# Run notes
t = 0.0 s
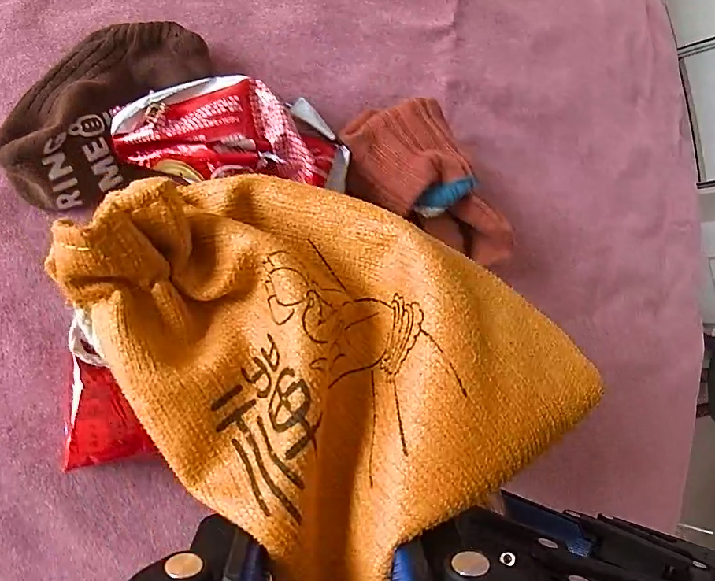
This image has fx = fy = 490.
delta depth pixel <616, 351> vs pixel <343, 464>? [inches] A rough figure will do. 9 inches
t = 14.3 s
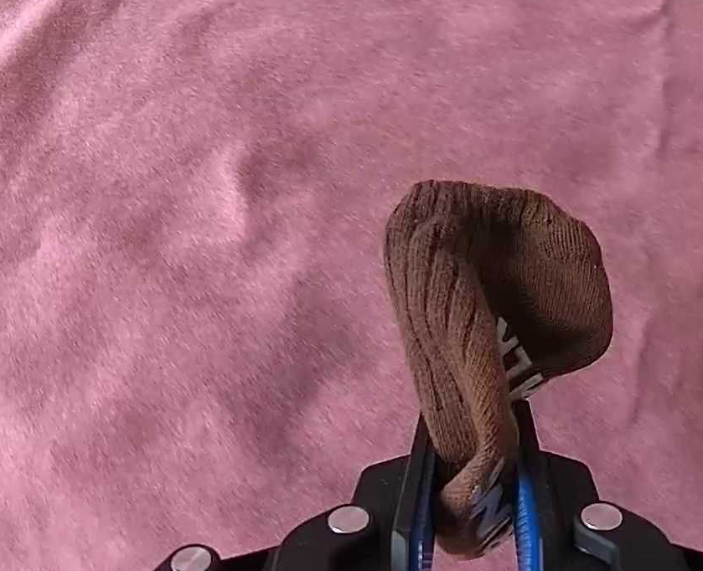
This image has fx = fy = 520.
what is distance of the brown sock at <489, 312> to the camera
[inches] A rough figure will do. 4 inches
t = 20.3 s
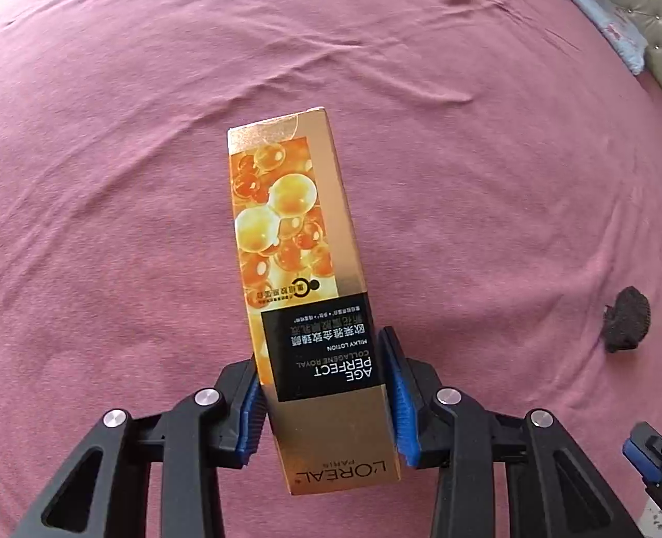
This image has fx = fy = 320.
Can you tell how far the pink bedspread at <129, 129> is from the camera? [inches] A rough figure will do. 6 inches
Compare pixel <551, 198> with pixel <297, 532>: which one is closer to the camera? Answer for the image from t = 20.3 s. pixel <297, 532>
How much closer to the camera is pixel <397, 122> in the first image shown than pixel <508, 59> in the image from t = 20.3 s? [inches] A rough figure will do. 2 inches
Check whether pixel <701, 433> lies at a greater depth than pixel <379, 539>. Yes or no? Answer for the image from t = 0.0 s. yes
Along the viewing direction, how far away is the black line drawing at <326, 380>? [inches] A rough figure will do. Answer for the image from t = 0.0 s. 4 inches
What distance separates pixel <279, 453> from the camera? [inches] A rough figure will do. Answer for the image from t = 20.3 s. 3 inches
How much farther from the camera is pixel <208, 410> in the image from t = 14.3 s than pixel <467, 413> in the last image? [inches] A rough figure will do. 4 inches
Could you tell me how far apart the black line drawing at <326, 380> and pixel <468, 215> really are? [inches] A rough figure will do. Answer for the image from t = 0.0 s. 6 inches
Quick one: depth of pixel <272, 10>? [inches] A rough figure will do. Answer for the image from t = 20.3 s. 7 inches
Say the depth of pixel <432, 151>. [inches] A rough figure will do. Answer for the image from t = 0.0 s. 8 inches
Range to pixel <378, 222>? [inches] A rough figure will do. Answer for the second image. 7 inches
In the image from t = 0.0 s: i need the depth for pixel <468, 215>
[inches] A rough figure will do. 8 inches
